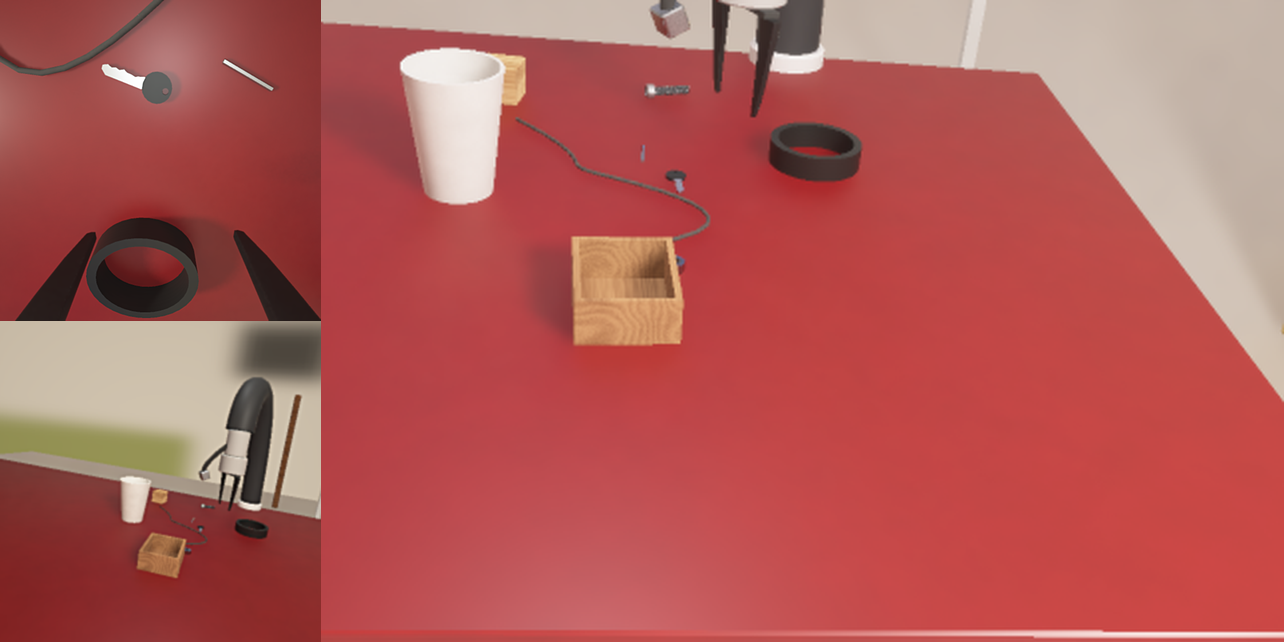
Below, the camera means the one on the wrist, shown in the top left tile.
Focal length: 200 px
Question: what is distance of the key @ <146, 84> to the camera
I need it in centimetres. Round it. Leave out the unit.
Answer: 13

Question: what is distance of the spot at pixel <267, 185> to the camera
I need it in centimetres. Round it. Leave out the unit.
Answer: 16

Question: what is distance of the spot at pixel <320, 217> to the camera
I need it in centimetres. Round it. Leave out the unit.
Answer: 17

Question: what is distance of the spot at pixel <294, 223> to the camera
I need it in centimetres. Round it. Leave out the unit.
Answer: 17

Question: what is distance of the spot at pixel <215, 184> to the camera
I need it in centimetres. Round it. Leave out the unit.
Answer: 16

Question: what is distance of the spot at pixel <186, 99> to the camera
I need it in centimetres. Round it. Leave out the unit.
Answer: 13

